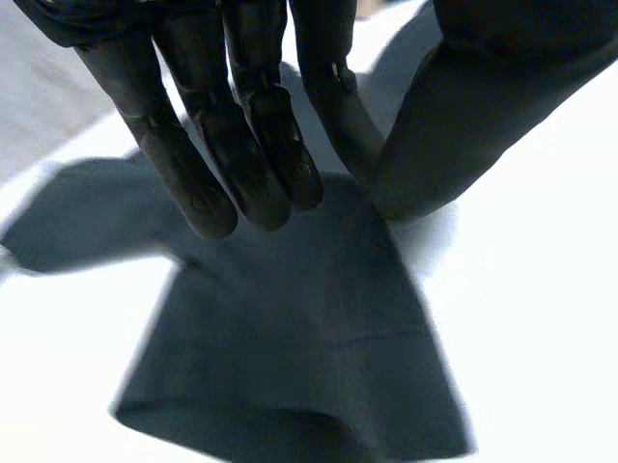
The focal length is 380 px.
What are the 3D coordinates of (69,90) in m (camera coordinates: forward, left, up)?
(0.650, 0.417, 0.251)

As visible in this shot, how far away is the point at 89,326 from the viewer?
29.6 cm

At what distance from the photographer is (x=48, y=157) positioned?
0.642 metres

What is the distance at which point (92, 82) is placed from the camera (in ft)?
2.211

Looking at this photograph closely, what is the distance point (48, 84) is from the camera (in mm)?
626

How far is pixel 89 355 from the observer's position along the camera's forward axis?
0.279 metres

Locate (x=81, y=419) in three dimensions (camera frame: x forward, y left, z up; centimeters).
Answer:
(24.7, 15.0, -12.2)

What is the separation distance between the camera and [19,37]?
58.4 cm

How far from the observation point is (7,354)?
0.285 meters

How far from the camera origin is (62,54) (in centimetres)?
62.9

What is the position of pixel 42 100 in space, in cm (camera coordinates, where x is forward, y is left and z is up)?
(62.6, 44.5, 22.4)

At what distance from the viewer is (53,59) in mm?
622
